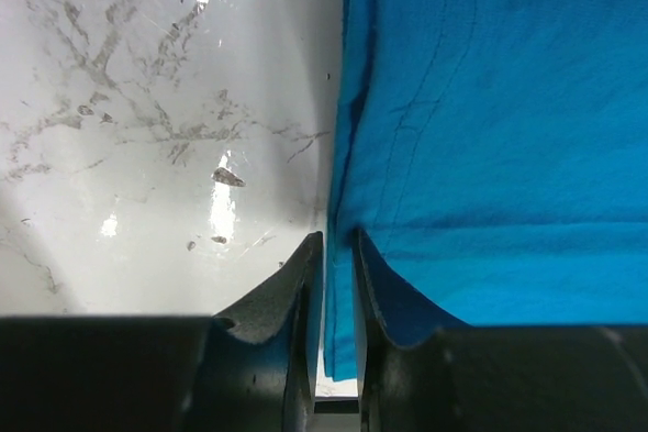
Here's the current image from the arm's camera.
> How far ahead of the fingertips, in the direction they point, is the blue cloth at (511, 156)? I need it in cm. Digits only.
1.1
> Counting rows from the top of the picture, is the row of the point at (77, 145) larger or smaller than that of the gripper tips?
Smaller.
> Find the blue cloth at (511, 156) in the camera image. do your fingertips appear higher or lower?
Lower.
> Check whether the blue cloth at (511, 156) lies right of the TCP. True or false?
True.
